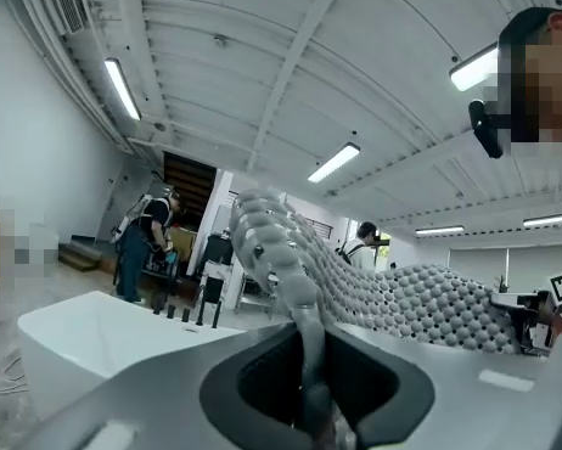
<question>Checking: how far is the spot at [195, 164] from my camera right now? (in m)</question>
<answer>3.87 m</answer>
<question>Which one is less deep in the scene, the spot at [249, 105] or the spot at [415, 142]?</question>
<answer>the spot at [415, 142]</answer>
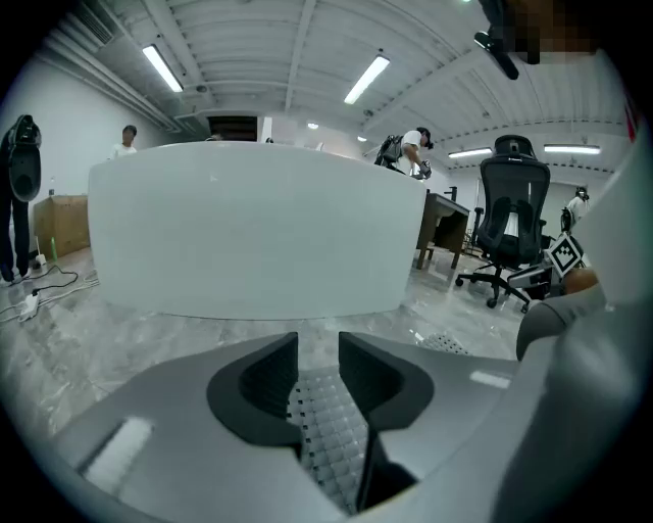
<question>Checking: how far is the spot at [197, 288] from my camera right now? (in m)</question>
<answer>0.42 m</answer>
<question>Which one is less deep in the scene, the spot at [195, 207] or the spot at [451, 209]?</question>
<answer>the spot at [195, 207]</answer>
